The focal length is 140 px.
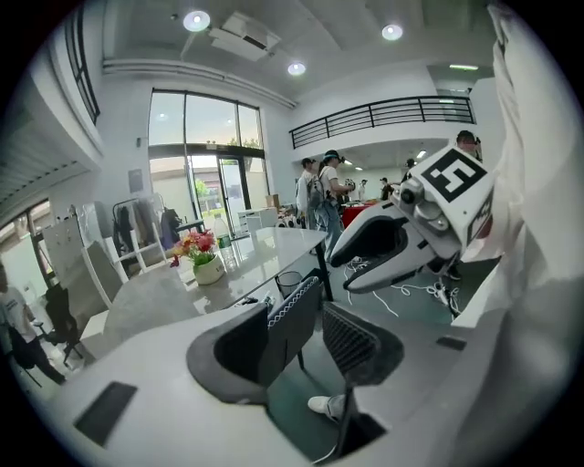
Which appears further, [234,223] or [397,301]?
[234,223]

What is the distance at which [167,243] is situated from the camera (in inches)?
85.36

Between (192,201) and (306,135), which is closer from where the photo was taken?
(192,201)

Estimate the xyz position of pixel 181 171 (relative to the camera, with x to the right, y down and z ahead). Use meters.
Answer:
(-2.796, -1.571, 2.675)

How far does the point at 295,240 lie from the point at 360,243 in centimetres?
65.3

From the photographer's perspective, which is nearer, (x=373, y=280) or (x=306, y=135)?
(x=373, y=280)

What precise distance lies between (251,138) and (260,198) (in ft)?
6.881

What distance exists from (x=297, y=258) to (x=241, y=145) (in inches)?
181.24

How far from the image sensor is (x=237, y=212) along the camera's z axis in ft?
12.203

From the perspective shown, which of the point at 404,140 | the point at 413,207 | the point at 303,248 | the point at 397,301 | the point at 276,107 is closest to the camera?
the point at 413,207

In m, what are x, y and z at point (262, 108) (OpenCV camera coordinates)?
(-1.118, -4.454, 3.822)

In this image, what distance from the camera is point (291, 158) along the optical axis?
5029mm

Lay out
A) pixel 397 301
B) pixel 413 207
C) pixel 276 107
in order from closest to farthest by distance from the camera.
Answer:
pixel 413 207 → pixel 397 301 → pixel 276 107

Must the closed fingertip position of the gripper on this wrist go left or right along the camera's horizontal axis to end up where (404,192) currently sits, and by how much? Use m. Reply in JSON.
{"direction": "right", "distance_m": 0.110}

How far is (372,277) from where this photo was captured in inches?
4.85

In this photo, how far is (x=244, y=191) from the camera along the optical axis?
4.066m

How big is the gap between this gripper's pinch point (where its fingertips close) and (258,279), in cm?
39.1

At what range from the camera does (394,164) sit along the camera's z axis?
180.17 inches

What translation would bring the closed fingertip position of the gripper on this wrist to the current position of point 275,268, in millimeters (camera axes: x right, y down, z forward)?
(-81, 82, 416)

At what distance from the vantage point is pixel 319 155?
452.0 centimetres

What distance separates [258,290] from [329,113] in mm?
5460

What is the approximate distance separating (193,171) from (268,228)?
10.942 ft

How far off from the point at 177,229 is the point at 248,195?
7.718 ft

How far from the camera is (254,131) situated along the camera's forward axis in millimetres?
3976

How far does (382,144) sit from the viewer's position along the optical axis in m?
3.133

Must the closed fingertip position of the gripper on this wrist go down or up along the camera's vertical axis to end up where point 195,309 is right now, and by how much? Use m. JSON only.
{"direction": "down", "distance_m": 0.170}

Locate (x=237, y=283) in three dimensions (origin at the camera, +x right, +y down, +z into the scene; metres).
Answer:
(-0.198, 0.174, 0.451)
